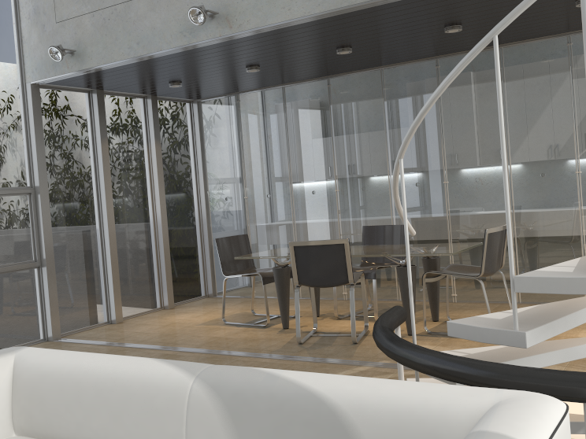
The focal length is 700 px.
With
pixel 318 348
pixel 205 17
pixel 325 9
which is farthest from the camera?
pixel 318 348

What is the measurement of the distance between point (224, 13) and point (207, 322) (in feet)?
11.3

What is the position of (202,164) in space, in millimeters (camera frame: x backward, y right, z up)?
(-9445, -1228, 756)

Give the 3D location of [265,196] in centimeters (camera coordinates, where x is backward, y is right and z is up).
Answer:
(-896, -35, 30)

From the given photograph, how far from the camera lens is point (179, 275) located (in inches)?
358

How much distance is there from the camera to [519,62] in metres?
7.27

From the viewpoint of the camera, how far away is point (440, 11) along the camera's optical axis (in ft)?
18.4

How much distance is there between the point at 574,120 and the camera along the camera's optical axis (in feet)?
23.0

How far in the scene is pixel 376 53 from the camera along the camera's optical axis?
282 inches

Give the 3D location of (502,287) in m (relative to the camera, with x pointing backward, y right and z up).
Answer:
(-7.54, 2.22, -0.72)

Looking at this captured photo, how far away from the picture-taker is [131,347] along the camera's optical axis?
21.6 feet

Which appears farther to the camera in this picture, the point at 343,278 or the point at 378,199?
the point at 378,199

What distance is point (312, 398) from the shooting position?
7.70 feet

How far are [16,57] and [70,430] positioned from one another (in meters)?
5.25

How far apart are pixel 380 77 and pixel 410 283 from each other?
530 cm

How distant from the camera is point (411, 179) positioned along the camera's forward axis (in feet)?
26.1

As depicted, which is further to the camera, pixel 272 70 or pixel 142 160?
pixel 142 160

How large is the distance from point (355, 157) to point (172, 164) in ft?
8.06

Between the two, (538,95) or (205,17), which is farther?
(538,95)

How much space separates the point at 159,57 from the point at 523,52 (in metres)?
3.69

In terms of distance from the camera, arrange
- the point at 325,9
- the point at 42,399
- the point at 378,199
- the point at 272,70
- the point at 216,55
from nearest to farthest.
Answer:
the point at 42,399 < the point at 325,9 < the point at 216,55 < the point at 272,70 < the point at 378,199

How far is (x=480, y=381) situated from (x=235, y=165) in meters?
6.89

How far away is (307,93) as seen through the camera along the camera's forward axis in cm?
853
